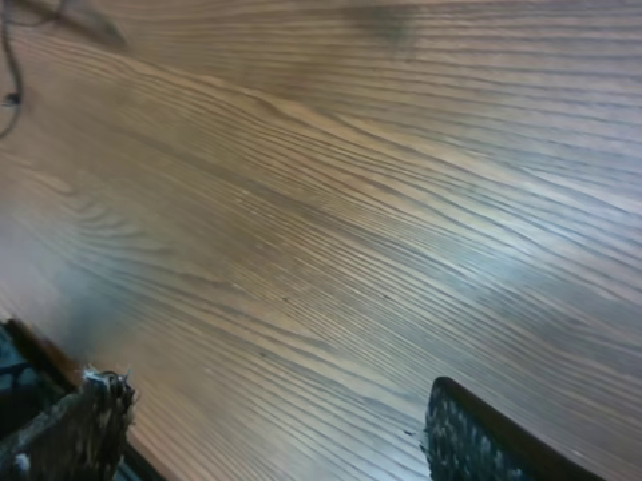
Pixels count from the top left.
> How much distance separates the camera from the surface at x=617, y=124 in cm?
25.4 centimeters
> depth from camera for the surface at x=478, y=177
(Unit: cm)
28.6 centimeters
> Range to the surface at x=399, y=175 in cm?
30.9 centimeters
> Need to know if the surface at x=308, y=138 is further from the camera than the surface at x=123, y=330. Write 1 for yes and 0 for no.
0
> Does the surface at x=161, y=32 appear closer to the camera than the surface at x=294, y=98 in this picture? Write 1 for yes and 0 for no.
0
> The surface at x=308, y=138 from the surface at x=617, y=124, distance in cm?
19.7 centimeters
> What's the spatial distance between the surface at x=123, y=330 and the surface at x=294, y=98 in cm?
29.3 centimeters
